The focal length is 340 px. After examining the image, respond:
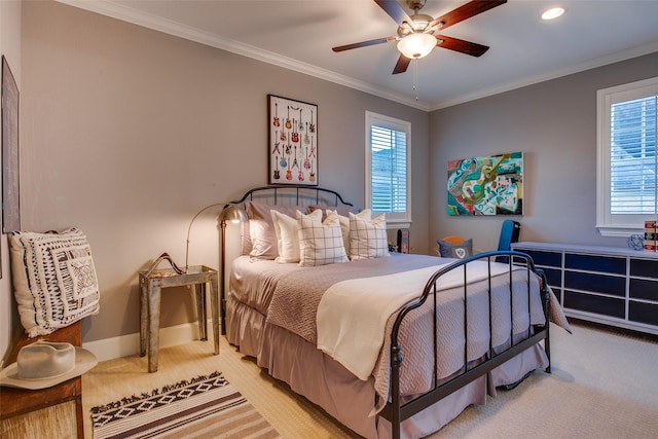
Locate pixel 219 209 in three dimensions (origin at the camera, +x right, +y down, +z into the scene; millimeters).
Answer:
(-1005, -94, 3102)

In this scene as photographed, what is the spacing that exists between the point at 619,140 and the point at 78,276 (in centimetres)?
480

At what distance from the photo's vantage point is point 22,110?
2223mm

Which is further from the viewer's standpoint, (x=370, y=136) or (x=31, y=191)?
(x=370, y=136)

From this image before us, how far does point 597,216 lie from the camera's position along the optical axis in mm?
3520

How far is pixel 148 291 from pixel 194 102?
164 cm

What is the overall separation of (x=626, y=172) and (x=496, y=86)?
5.68ft

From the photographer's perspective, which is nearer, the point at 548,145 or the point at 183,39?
the point at 183,39

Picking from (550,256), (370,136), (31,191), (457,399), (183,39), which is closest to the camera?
(457,399)

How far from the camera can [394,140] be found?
182 inches

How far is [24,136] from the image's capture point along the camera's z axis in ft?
7.31

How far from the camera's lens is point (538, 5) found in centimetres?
256

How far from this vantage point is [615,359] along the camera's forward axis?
2.60 metres

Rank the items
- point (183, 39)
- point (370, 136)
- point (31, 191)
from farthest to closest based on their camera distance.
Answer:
point (370, 136) → point (183, 39) → point (31, 191)

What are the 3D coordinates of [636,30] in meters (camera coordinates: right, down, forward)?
(2.68, -1.65, 2.94)

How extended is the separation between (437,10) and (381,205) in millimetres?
2361

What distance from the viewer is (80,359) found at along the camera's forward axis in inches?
55.6

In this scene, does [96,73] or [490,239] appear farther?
[490,239]

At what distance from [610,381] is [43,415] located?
309 centimetres

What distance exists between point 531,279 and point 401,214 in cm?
254

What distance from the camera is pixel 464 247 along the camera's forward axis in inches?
167

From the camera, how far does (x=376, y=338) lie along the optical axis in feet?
4.90

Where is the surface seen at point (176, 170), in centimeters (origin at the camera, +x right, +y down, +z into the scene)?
(-130, -42, 287)
